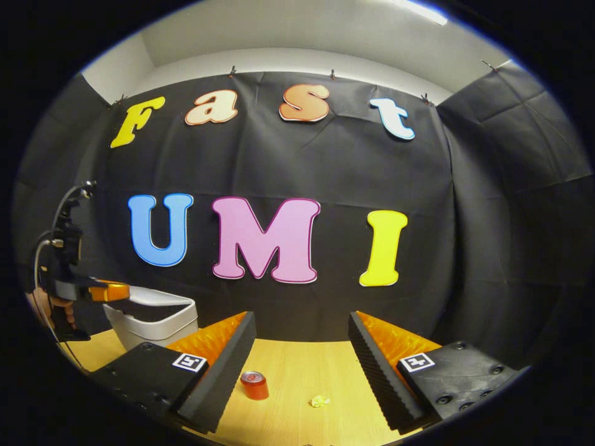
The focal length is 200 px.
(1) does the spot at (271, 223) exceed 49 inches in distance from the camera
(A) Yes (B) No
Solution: B
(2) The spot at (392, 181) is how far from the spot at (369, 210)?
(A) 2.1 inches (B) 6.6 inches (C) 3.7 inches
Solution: B
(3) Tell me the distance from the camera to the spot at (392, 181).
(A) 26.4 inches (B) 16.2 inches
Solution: A
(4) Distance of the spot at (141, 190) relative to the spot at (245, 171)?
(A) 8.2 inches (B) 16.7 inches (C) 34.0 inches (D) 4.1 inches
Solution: B
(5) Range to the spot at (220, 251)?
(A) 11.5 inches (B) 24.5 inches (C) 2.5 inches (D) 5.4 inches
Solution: B
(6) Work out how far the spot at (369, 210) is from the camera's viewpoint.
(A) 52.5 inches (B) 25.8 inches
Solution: B
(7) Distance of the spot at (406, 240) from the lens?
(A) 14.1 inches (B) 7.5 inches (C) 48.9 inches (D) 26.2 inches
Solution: D
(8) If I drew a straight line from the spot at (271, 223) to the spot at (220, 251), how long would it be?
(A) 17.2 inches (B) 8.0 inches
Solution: B
